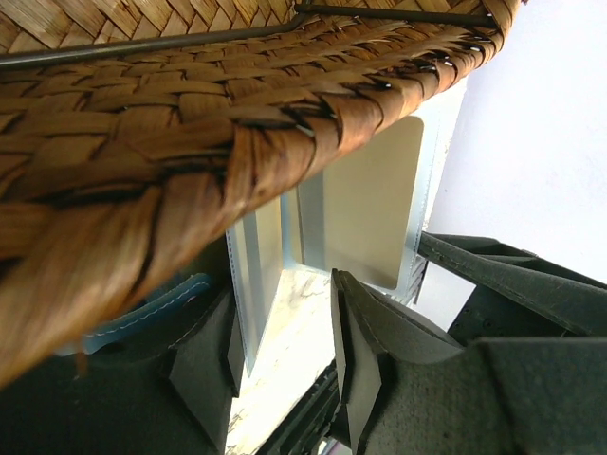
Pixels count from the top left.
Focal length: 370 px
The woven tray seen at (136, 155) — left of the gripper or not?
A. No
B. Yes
B
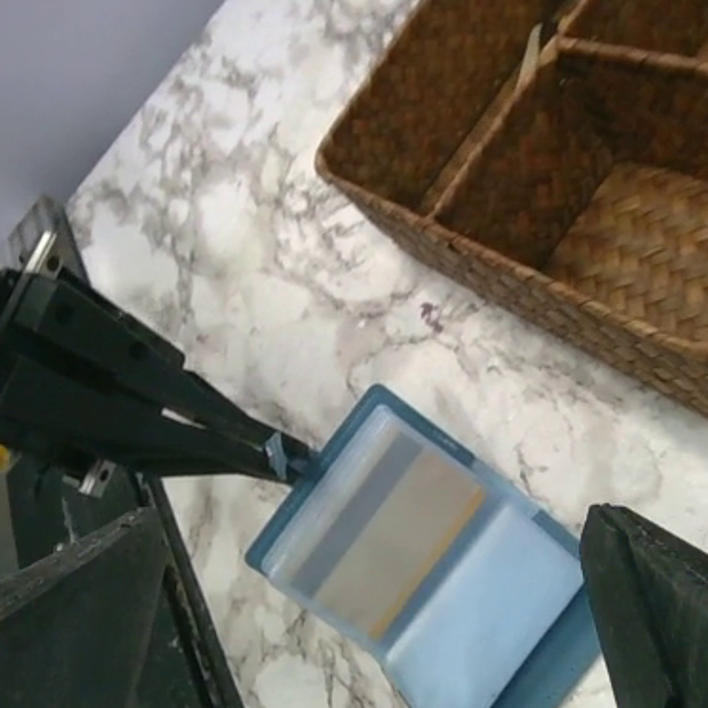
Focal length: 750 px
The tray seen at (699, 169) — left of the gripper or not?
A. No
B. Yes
A
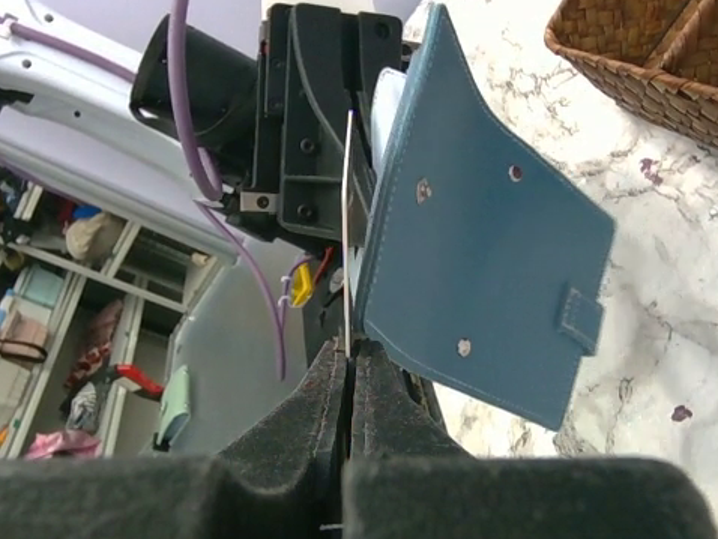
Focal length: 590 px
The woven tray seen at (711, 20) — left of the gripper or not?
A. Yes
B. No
B
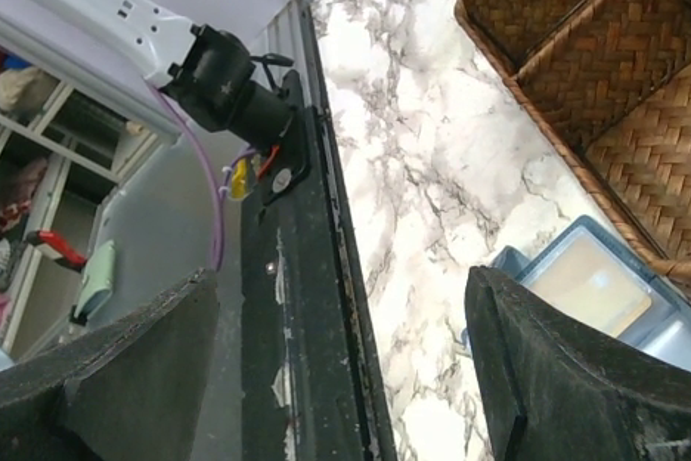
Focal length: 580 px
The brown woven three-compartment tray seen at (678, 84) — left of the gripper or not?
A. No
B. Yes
A
